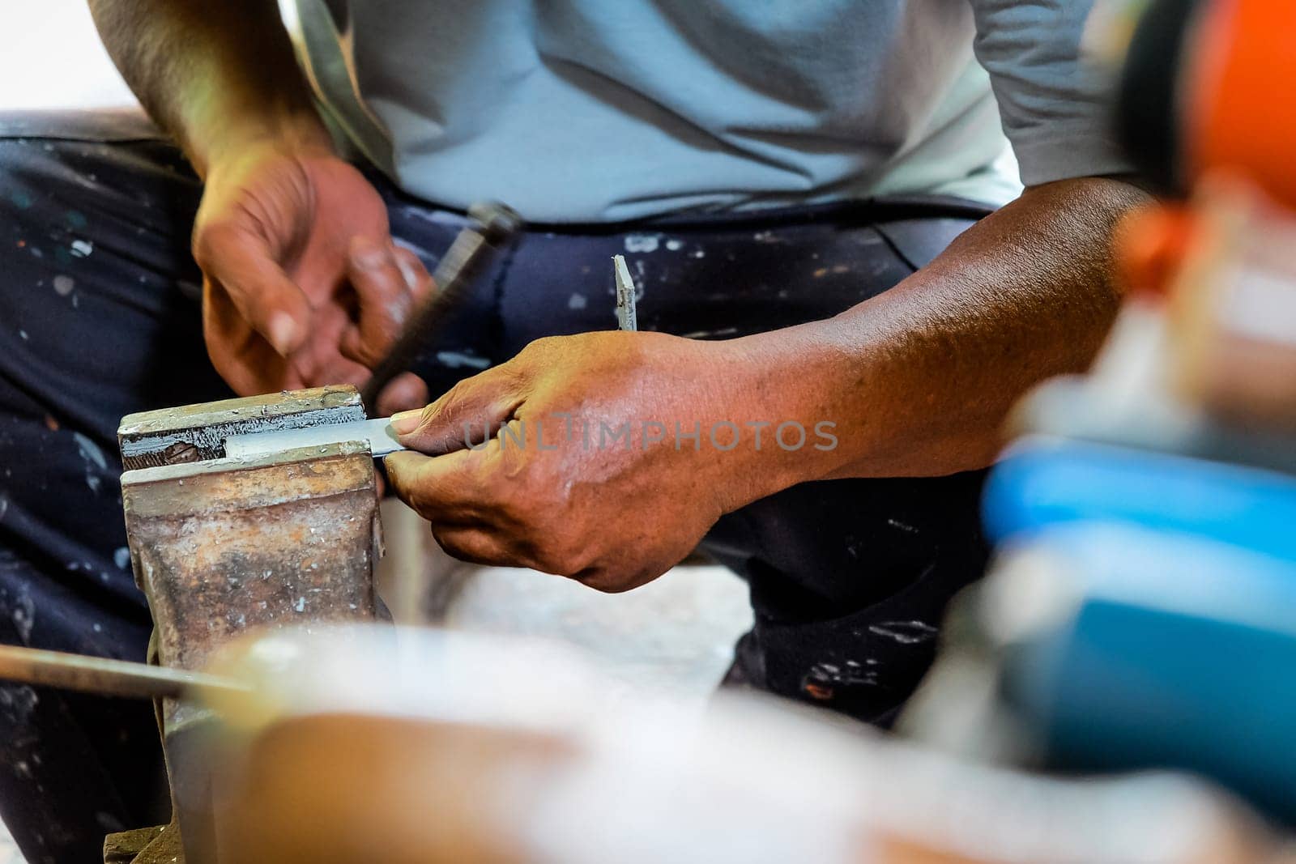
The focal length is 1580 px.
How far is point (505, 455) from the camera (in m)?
0.56
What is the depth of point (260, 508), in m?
0.52
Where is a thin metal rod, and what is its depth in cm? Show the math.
Location: (446, 291)
Edges: (366, 407), (503, 205)
Span in pixels = sqrt((503 - 366)^2 + (407 - 205)^2) = 244 px
True span ≈ 9.5 cm
Distance from the camera = focal length * true span / span in pixels = 1580 * 9.5 / 244 = 61.5 cm
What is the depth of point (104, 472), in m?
0.72
